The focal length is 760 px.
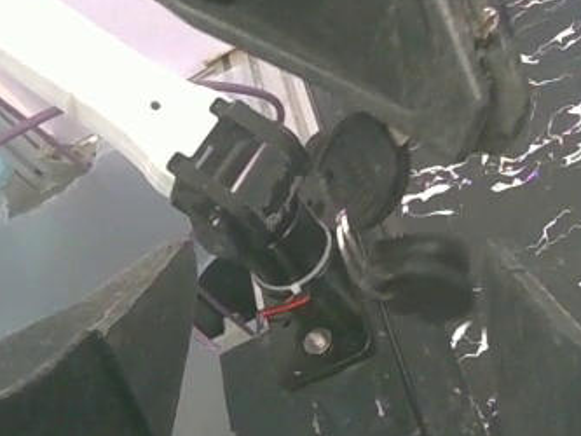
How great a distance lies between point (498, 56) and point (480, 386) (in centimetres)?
36.3

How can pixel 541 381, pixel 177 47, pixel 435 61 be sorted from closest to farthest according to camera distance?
1. pixel 541 381
2. pixel 435 61
3. pixel 177 47

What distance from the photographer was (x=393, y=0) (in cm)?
13.2

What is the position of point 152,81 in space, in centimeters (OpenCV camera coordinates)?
(-8.6, -8.7, 47.7)

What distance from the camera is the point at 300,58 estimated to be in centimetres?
14.6

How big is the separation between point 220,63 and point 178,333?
0.70m

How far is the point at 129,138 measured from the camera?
0.47 metres

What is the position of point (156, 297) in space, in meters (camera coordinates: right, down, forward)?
(-0.020, 0.012, 0.118)

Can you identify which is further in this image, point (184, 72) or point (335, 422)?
point (184, 72)

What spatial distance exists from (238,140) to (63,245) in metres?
0.34

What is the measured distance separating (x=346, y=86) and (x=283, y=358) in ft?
1.36

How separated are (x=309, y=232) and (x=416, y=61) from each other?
40.5cm

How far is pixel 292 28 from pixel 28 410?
100mm

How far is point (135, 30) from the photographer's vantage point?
0.77 m

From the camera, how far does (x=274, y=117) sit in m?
0.71

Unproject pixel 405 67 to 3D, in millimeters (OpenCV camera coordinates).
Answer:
(20, -27, 131)

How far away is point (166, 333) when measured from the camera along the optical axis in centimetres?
12.5

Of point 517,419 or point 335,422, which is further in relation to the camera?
point 335,422

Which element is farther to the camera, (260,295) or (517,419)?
(260,295)

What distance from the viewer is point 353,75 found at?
14.1 centimetres

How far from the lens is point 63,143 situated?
2.728 ft

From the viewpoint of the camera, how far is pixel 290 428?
0.50 m

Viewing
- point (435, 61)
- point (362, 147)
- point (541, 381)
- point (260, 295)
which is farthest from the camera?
point (260, 295)
